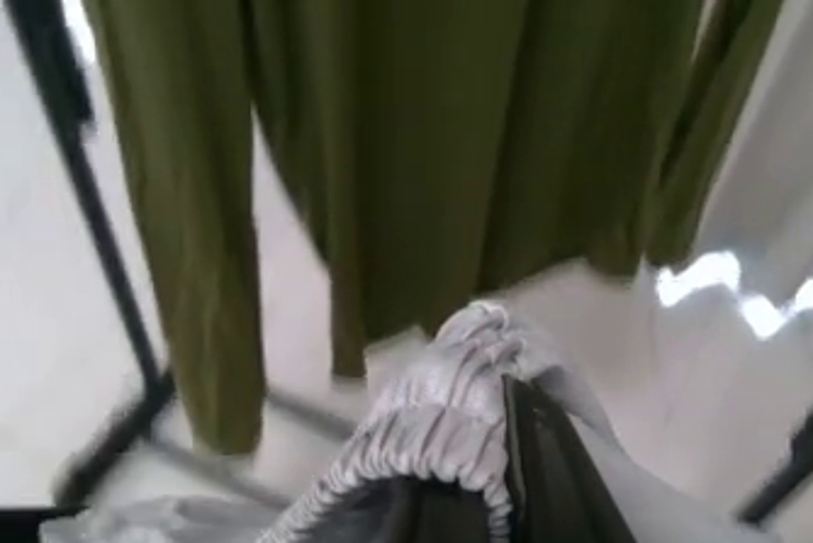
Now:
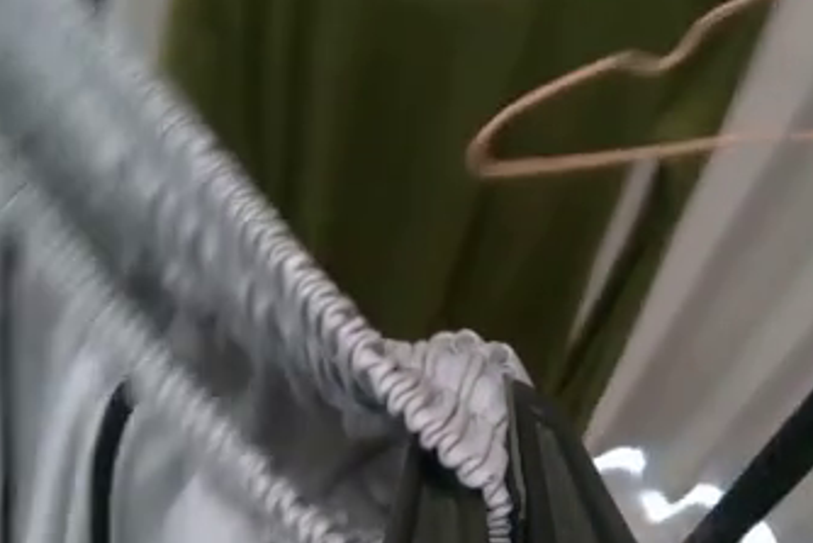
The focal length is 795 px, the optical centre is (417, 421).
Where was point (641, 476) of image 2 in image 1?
[739, 286]
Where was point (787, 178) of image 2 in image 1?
out of view
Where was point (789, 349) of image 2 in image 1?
out of view
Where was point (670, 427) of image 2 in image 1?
[772, 222]
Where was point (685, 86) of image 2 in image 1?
out of view
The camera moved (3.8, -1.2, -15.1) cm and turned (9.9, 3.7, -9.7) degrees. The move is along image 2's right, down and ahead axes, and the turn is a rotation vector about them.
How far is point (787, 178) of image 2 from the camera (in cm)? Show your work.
Same point in image 1: out of view, so can't triangulate
Estimated depth ≈ 110.5 cm
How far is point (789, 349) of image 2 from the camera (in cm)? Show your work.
Same point in image 1: out of view, so can't triangulate
Estimated depth ≈ 123.3 cm
